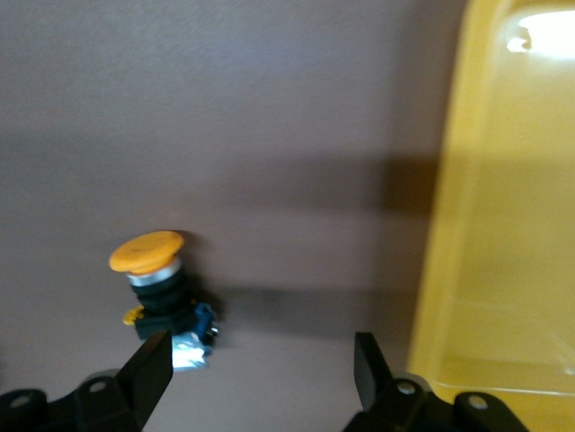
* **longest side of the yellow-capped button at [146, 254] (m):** 0.04
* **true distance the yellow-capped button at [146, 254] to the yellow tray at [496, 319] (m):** 0.20
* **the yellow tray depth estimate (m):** 0.20
